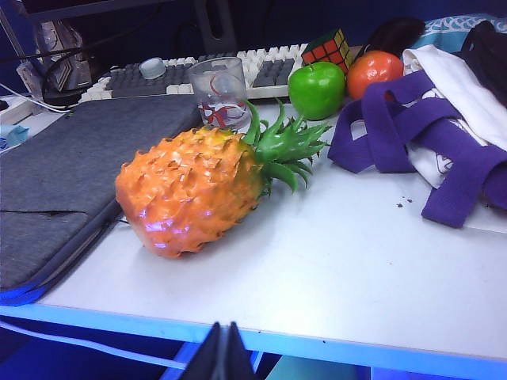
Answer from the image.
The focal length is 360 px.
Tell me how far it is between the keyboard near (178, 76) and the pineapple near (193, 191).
Approximately 44.0 centimeters.
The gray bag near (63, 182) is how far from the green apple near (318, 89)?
Approximately 34.8 centimeters.
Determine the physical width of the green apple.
Approximately 7.8 centimeters.
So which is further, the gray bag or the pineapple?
The gray bag.
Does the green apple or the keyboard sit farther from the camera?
The keyboard.
